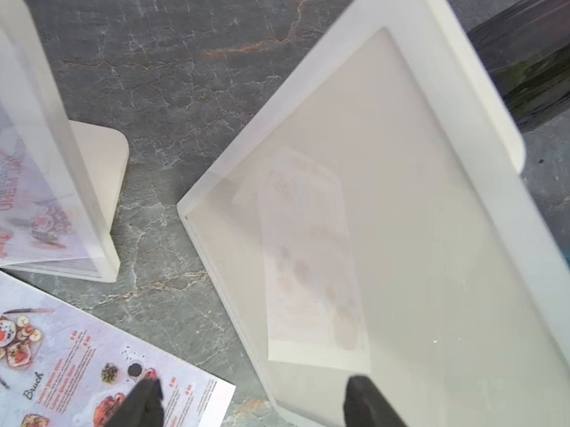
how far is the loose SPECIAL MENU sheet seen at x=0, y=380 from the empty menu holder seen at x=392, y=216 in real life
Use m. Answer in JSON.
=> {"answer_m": 0.269}
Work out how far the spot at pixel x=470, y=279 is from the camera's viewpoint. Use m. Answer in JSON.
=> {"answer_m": 0.114}
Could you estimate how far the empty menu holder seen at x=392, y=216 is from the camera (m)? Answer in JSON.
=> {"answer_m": 0.125}
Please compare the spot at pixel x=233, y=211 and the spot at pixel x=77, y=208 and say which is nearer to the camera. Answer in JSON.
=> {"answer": "spot at pixel x=77, y=208"}
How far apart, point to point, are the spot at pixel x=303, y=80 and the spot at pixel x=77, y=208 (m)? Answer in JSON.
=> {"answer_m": 0.103}
